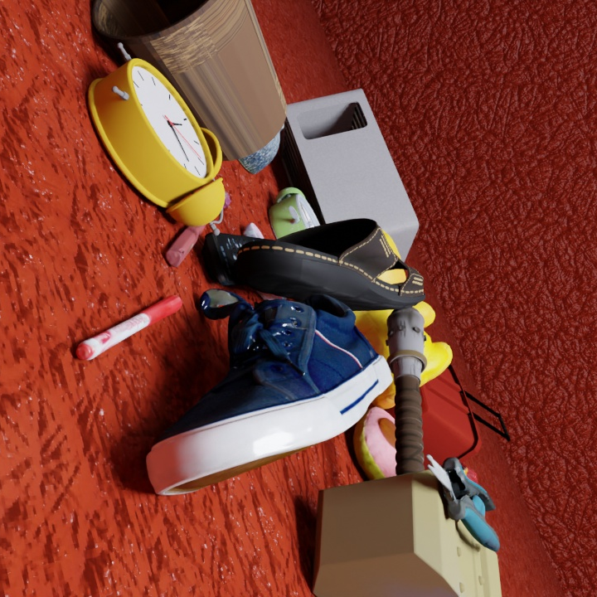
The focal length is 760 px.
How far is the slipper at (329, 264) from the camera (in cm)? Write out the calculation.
Edges: (235, 273), (421, 274)
Physical span parallel to the image plane ≈ 17.4 cm
Span in the image = sqrt((421 - 235)^2 + (274 - 273)^2) = 186 px
Distance = focal length * physical span / span in the image = 760 * 17.4 / 186 = 71.1 cm
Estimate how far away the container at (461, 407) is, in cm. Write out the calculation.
Edges: (452, 365), (452, 456)
Physical span parallel to the image plane ≈ 11.7 cm
Span in the image = 456 - 365 = 91 px
Distance = focal length * physical span / span in the image = 760 * 11.7 / 91 = 97.7 cm
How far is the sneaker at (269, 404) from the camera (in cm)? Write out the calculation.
Edges: (155, 492), (349, 309)
Physical span parallel to the image plane ≈ 18.0 cm
Span in the image = sqrt((349 - 155)^2 + (492 - 309)^2) = 267 px
Distance = focal length * physical span / span in the image = 760 * 18.0 / 267 = 51.2 cm
